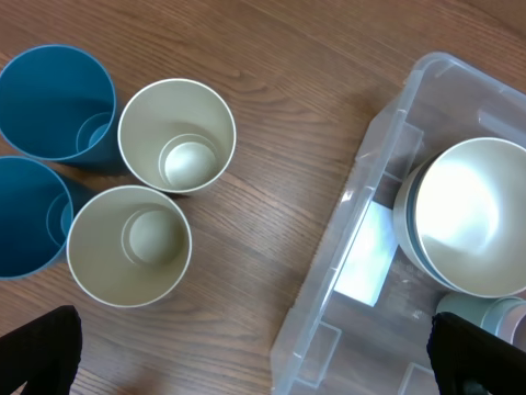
Question: To grab the dark blue cup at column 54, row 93, should the gripper move toward the left or right side of the image?
[a] left
[b] right
Answer: a

Question: If an object sitting exactly at the photo's centre swapped places with the dark blue cup, which way would the dark blue cup move, left or right?
[a] right
[b] left
Answer: a

